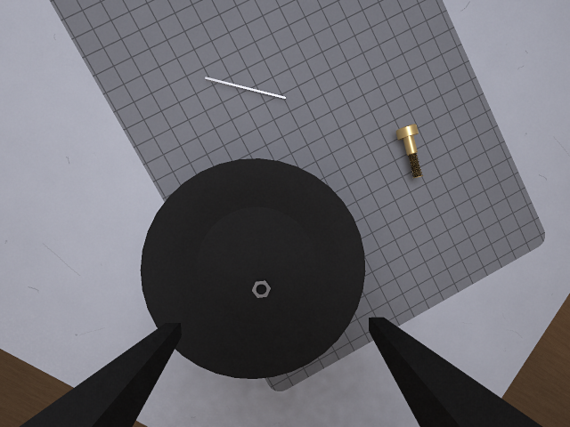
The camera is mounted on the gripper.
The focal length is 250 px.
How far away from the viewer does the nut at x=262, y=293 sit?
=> 24.2cm.
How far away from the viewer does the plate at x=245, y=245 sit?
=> 24.4cm.
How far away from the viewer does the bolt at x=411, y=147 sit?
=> 24.1cm.
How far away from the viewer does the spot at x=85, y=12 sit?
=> 22.7cm.
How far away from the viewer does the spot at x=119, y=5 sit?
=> 22.9cm.
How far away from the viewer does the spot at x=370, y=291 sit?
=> 26.0cm.
